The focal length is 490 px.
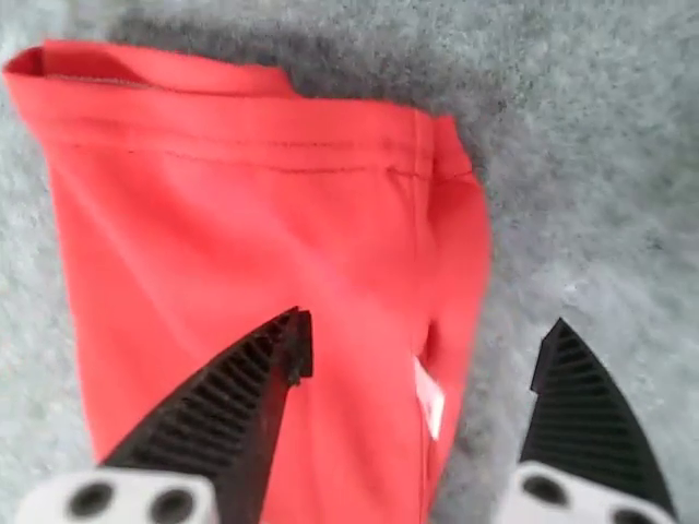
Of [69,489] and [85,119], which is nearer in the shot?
[69,489]

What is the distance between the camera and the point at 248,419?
96 millimetres

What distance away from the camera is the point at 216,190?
16.9 cm

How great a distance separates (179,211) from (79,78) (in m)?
0.053

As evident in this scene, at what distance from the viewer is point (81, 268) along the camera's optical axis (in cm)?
17.9

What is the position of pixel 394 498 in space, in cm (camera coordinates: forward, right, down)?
(18.6, 1.9, 9.1)

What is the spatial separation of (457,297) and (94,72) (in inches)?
5.54

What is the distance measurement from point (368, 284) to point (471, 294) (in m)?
0.035

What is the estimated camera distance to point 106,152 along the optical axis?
170 millimetres

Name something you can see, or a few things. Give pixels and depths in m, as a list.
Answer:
- red shirt [252,218]: 0.170 m
- grey table cover [612,164]: 0.138 m

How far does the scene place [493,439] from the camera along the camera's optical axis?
0.180 metres

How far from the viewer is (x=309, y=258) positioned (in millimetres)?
171

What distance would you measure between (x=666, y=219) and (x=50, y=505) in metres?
0.156

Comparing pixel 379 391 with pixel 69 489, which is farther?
pixel 379 391

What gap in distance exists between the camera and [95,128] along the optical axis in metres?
0.165

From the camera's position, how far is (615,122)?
13.4 cm

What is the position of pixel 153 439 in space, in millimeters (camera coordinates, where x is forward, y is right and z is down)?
(86, -33, 32)

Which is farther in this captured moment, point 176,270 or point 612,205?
point 176,270
